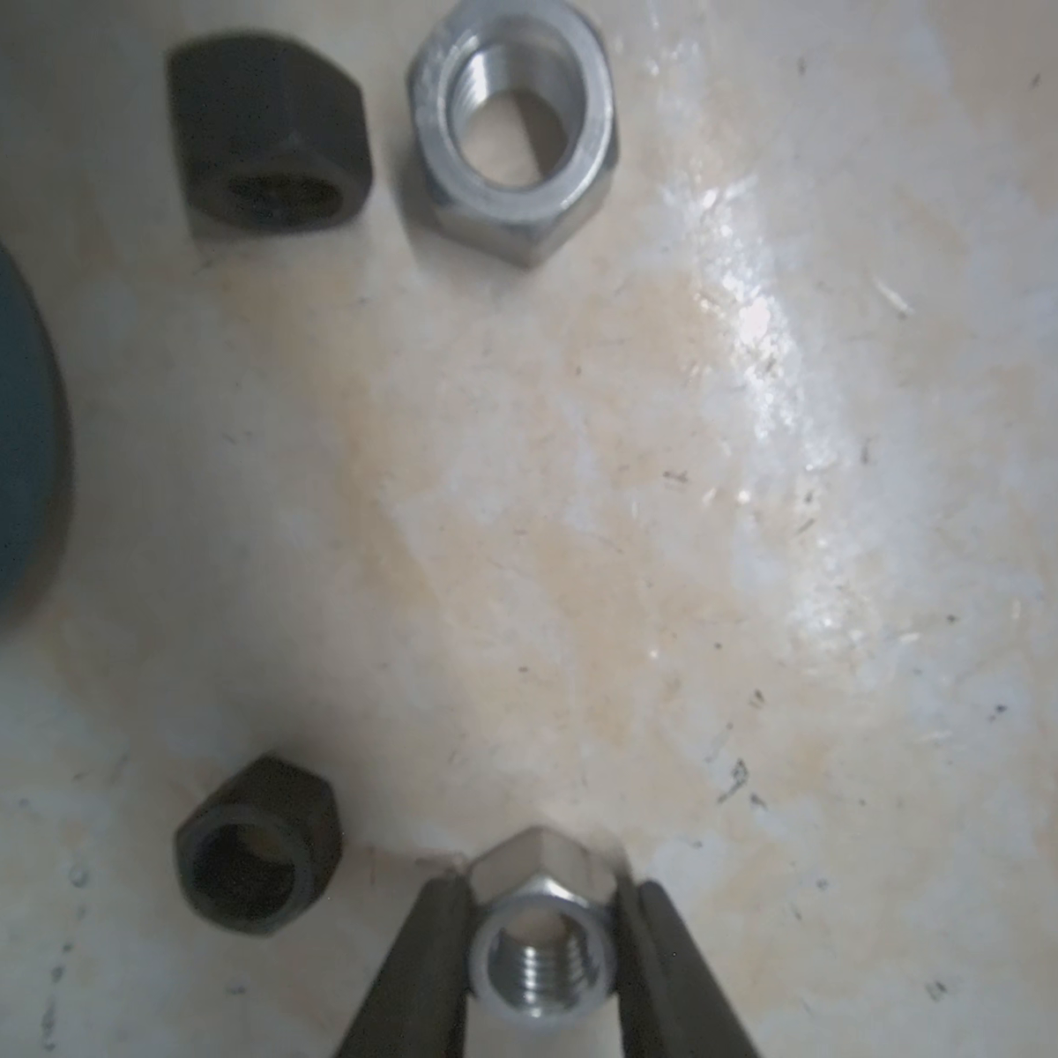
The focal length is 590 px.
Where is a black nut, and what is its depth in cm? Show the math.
Location: (271, 134)
Opposite edges: (177, 145), (364, 119)
Size in the image = √((364 − 177)² + (145 − 119)²) = 189 px
True size ≈ 2.0 cm
Depth = focal length × true size ÷ size in the image = 590 × 2.0 ÷ 189 = 6.2 cm
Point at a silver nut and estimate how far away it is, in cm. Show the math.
Location: (507, 46)
Opposite edges: (416, 139), (616, 124)
Size in the image = √((616 − 416)² + (139 − 124)²) = 201 px
True size ≈ 2.3 cm
Depth = focal length × true size ÷ size in the image = 590 × 2.3 ÷ 201 = 6.8 cm
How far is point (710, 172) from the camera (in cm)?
8.1
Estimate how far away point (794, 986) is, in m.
0.10
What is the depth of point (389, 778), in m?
0.09
